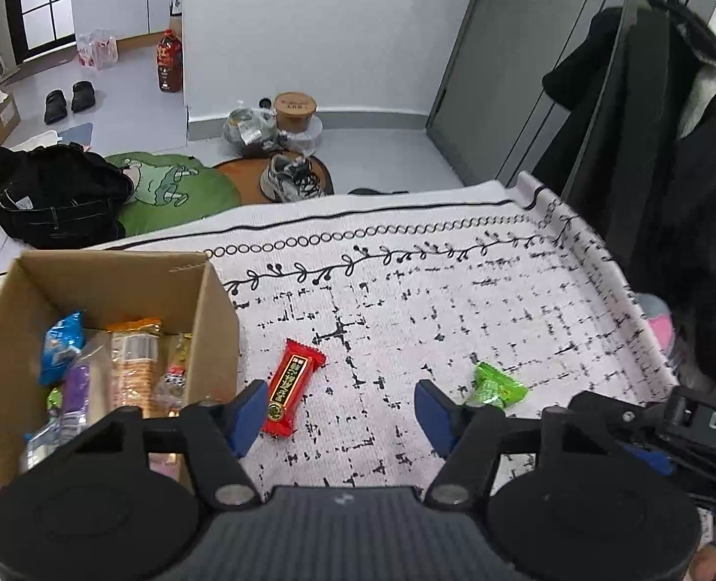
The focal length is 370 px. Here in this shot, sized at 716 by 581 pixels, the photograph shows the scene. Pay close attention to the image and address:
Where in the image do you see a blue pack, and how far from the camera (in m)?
[63, 345], 0.193 m

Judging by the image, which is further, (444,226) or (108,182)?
(108,182)

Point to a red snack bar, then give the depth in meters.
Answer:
[293, 388], 0.237 meters

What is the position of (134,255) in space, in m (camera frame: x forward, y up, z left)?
(0.182, 0.021, 0.128)

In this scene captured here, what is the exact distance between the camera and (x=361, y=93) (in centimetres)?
118.8

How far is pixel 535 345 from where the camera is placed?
30.2 cm

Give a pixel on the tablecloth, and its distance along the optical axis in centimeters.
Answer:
(445, 286), 31.5 centimeters

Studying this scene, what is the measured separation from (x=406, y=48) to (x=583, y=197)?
39.29 inches

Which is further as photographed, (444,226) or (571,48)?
(571,48)

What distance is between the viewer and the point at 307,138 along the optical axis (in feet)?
3.563

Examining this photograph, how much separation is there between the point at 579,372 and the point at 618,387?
0.052 m

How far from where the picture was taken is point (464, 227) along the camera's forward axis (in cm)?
36.6

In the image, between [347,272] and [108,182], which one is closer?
[347,272]

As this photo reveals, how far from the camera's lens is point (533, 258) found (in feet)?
1.170

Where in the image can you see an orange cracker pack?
(135,360)

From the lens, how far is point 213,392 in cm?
17.8

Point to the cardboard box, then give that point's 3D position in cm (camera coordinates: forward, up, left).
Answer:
(114,271), at (19.0, 1.2, 14.9)

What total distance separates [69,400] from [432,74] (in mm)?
1416

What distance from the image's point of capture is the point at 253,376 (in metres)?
0.253

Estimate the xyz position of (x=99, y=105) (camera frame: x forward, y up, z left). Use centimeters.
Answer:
(115.6, 82.0, 111.6)

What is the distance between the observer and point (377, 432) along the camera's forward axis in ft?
0.800

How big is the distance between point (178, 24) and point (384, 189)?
1.068 meters
